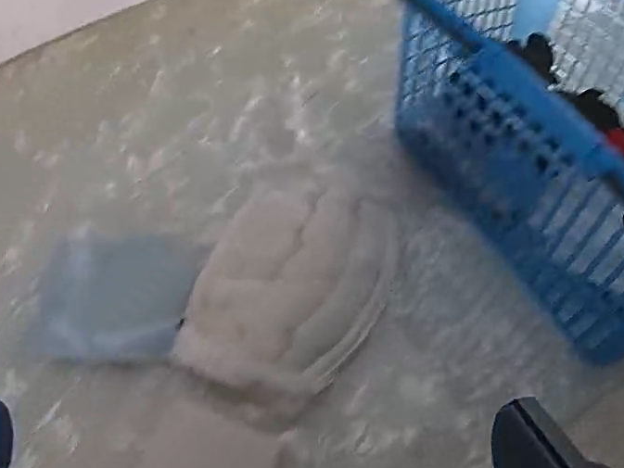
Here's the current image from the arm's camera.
Input: Robot gripper fingers open to 20 cm: is the white quilted cloth located at (293,285) too wide to fit between them?
A. Yes
B. No
Output: B
Input: Toward which side of the frame must the basket located at (478,119) be moved to get to the white quilted cloth located at (293,285)? Choose left or right.
A. left
B. right
Output: A
Input: vertically in the picture, does the basket located at (478,119) go down or up to reach the white quilted cloth located at (293,285)?
A. down
B. up
Output: A
